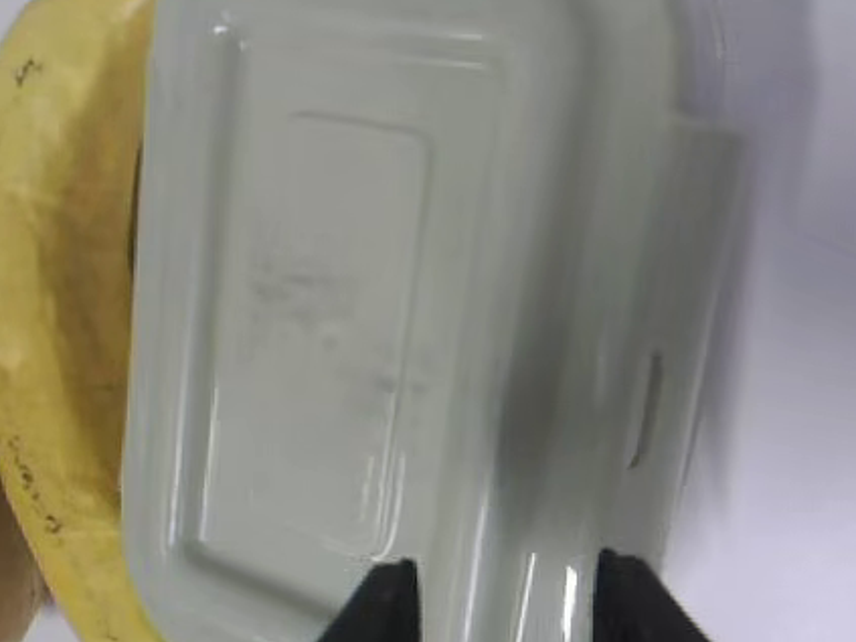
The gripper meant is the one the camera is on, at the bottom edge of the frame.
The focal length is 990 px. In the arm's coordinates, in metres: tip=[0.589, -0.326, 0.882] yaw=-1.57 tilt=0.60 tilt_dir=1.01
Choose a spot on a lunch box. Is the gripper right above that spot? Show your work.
Lunch box: pixel (405, 335)
Spot straight below the gripper: (648, 538)
Offset right in the picture: about -0.032 m
Offset up in the picture: about 0.034 m
Picture right, in the arm's axes = (cos(yaw), sin(yaw)) = (cos(-1.57), sin(-1.57)) = (0.001, -1.000)
Picture up, in the arm's axes = (-sin(yaw), cos(yaw)) = (1.000, 0.001)
Move = offset right * picture right + offset up * picture up = -0.032 * (0.001, -1.000) + 0.034 * (1.000, 0.001) = (0.034, 0.032) m
New position = tip + move = (0.589, -0.326) + (0.034, 0.032) = (0.623, -0.294) m
Length of the move = sqrt(0.034^2 + 0.032^2) = 0.047 m
Lined up (within 0.02 m)? 0.047 >= 0.02, so no
